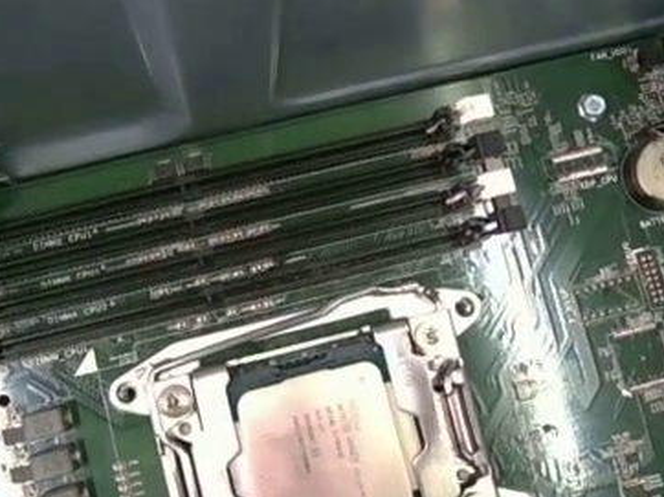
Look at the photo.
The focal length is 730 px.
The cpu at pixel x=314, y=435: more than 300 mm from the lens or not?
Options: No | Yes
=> No
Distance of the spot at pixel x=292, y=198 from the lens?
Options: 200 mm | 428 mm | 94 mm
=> 200 mm
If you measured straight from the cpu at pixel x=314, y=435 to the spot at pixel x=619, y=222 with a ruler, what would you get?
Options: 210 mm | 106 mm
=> 106 mm
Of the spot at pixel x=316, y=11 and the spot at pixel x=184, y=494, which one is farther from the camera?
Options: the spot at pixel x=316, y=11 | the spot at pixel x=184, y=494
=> the spot at pixel x=184, y=494
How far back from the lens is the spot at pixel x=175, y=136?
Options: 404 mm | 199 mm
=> 199 mm
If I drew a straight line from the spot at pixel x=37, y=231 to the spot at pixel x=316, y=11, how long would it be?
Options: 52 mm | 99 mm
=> 99 mm
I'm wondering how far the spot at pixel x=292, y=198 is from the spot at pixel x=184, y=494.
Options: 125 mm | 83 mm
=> 83 mm
